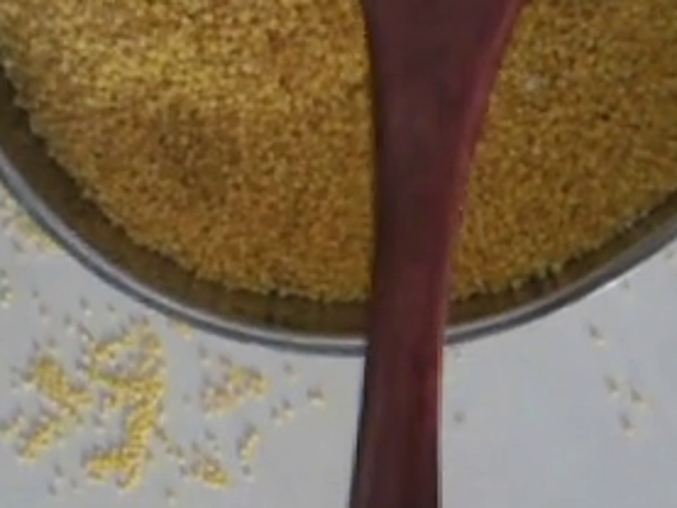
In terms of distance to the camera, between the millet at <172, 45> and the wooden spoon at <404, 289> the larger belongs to the millet.
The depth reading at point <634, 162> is 17 cm.
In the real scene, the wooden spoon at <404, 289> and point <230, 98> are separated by 9 cm, point to point.
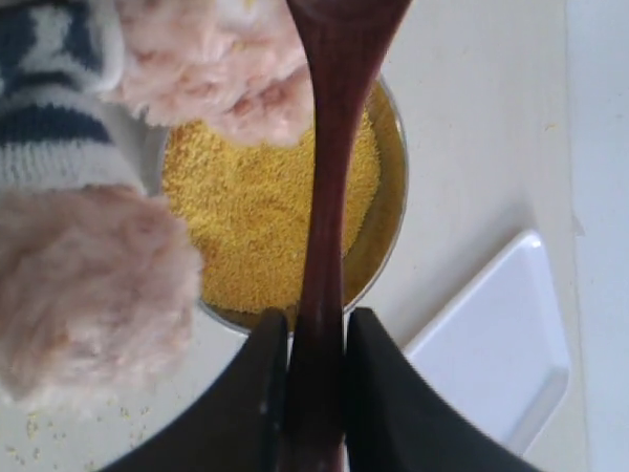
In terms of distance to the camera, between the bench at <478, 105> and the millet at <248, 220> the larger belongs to the bench.
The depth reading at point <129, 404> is 27 cm.
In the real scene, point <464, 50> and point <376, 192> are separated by 18 cm, point to point.
